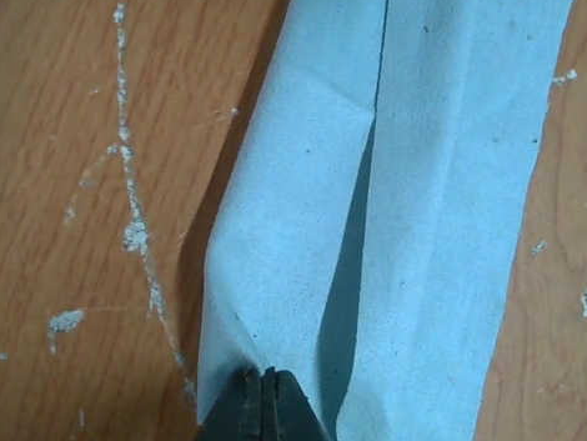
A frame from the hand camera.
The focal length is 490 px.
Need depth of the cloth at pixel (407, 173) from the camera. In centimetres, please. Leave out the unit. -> 11.1
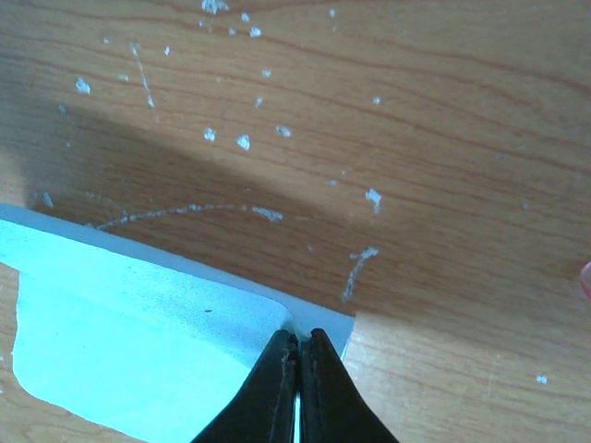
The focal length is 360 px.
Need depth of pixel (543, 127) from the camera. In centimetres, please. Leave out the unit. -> 9.8
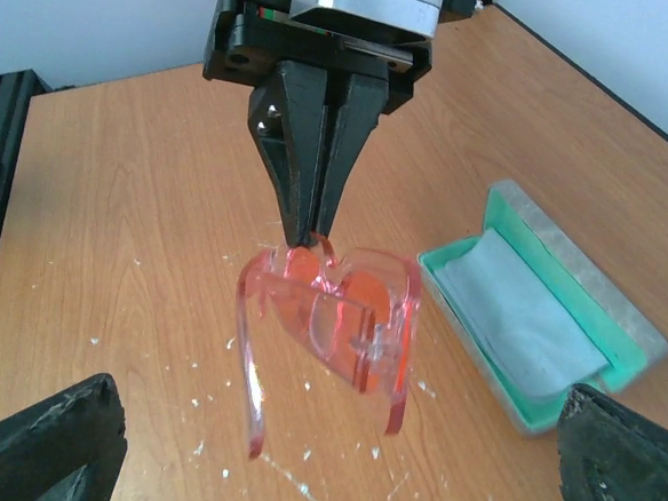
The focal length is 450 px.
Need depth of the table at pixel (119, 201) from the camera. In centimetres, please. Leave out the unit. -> 46.9
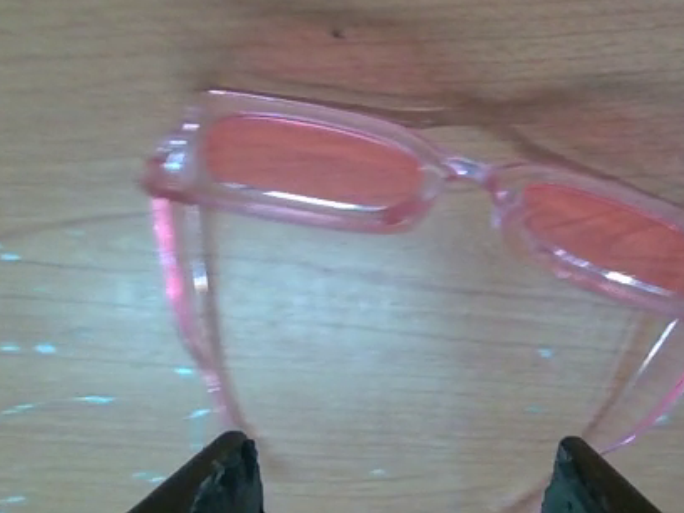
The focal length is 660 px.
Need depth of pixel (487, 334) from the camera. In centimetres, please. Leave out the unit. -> 20.1
